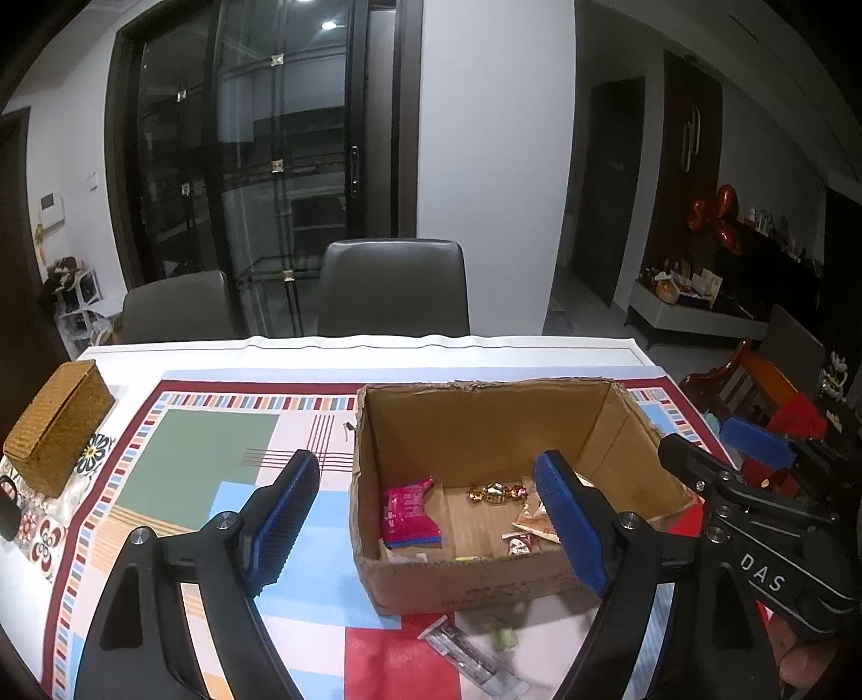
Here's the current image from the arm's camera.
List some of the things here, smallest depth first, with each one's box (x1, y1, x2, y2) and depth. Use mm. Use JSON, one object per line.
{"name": "pink snack packet", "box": [382, 477, 441, 549], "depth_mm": 276}
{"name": "clear plastic packet", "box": [512, 473, 594, 544], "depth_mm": 286}
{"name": "cardboard box", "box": [350, 379, 696, 614], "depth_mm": 295}
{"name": "gold wrapped candy", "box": [468, 482, 528, 505], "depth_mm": 328}
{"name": "black leather chair", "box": [120, 270, 243, 344], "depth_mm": 643}
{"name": "black leather chair", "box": [318, 239, 470, 337], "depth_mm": 822}

